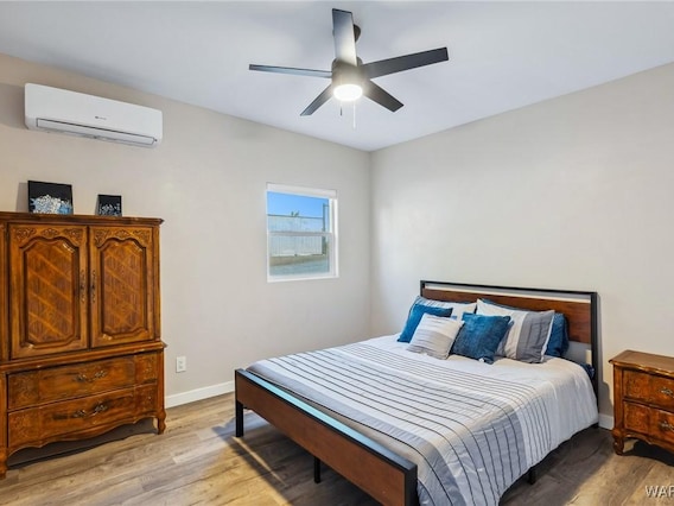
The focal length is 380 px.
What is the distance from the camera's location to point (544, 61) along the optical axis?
267 centimetres

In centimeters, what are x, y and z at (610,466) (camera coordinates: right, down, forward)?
(175, 136, 246)

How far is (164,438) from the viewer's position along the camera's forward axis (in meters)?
2.83

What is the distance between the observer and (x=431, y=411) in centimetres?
204

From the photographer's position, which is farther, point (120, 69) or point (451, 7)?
point (120, 69)

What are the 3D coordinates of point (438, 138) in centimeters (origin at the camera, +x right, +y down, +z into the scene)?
(111, -126, 420)

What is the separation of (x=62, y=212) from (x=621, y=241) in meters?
4.17

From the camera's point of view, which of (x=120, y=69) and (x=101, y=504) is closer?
(x=101, y=504)

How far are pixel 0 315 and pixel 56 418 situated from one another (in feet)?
2.48

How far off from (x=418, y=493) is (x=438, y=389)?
83 centimetres

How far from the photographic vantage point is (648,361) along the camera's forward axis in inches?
102

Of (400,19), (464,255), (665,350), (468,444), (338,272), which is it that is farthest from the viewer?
(338,272)

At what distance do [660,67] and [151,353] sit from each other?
167 inches

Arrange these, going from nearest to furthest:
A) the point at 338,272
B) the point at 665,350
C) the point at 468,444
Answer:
the point at 468,444 → the point at 665,350 → the point at 338,272

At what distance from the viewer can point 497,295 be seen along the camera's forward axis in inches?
144

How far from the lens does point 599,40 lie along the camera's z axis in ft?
7.98

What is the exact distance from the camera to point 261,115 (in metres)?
3.74

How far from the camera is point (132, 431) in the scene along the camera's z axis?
293 centimetres

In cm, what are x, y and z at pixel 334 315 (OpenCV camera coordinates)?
(-4, 76, 464)

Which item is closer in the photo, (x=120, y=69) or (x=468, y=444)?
(x=468, y=444)

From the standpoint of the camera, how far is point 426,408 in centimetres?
209

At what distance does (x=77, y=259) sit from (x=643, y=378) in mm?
3829

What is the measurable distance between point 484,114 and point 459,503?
3260 millimetres
